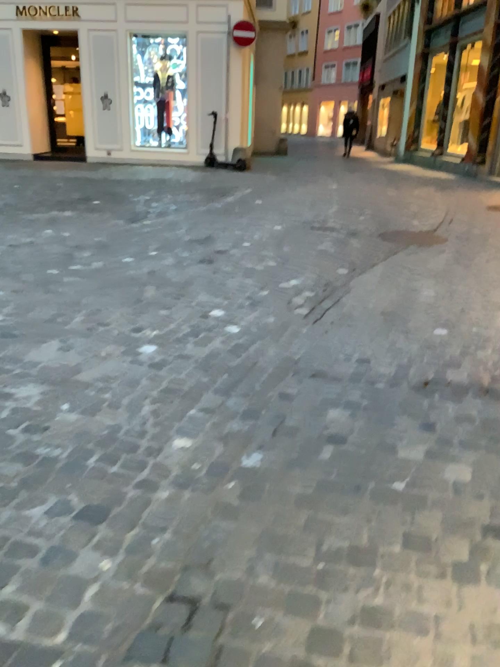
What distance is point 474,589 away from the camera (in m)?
1.50

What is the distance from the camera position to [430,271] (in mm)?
4629

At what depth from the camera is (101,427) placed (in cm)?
229

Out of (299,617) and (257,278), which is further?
(257,278)

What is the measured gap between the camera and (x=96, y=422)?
232 cm

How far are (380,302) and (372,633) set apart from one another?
275cm

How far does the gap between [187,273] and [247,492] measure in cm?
278

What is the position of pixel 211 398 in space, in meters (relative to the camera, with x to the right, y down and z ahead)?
(-0.18, 0.34, 2.57)

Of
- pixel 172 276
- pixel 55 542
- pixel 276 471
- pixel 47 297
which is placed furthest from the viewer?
pixel 172 276

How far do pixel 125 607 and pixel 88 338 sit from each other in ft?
6.23

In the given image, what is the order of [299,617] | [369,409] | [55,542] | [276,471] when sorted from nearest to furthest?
1. [299,617]
2. [55,542]
3. [276,471]
4. [369,409]

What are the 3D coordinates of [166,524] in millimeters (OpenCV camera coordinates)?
(-264, 633, 1774)

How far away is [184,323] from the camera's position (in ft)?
11.3

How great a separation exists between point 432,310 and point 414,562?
93.0 inches

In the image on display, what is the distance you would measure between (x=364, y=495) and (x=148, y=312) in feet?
6.91

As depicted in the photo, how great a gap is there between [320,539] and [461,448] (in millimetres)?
769

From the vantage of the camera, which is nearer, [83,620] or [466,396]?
[83,620]

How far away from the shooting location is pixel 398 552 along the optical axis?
1631mm

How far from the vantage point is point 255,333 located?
10.9 ft

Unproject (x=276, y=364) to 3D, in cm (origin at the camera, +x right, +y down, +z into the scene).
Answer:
(14, 20, 293)

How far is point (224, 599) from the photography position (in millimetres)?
1491

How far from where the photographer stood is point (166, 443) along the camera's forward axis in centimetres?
221

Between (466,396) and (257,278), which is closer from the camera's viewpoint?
(466,396)
